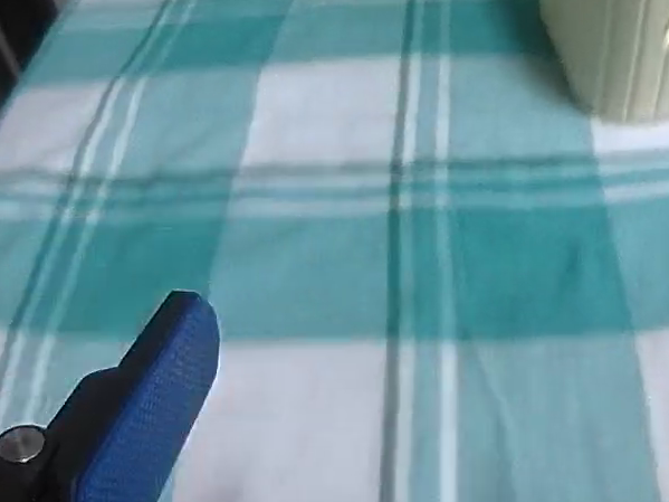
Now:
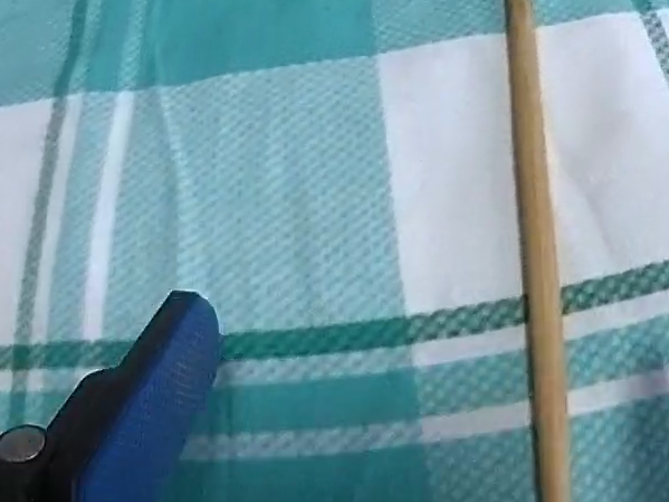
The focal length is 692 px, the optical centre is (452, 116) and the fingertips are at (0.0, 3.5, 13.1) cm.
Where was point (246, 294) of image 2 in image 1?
[562, 499]
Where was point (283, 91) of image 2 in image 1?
[572, 358]
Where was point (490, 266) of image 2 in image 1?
out of view
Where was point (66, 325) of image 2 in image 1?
out of view
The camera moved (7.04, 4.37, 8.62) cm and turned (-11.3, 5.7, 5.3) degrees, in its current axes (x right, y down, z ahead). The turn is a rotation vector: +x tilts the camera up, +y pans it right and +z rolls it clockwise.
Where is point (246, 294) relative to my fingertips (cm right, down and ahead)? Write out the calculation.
Match in image 1: (562, 499)
Lens distortion: too large to triangulate
Depth ≈ 14.5 cm
Right of the camera ≈ -4.6 cm
Down from the camera ≈ 3.9 cm
From the fingertips = (right, down, depth) - fingertips = (-4.6, 3.9, 14.5) - (0.0, 3.5, 13.1) = (-4.6, 0.4, 1.4) cm
If I closed now, would that point be between the fingertips? maybe
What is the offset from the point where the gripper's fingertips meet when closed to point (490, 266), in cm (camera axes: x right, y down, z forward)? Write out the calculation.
Match in image 1: out of view, so can't triangulate
Depth ≈ 14.8 cm
Right of the camera = (x - centre x) · depth / focal length = (490 - 452) · 14.8 / 692 = 0.8 cm
Down from the camera = (y - centre y) · depth / focal length = (266 - 116) · 14.8 / 692 = 3.2 cm
From the fingertips = (right, down, depth) - fingertips = (0.8, 3.2, 14.8) - (0.0, 3.5, 13.1) = (0.8, -0.3, 1.7) cm
If I closed now, would that point be between the fingertips? no
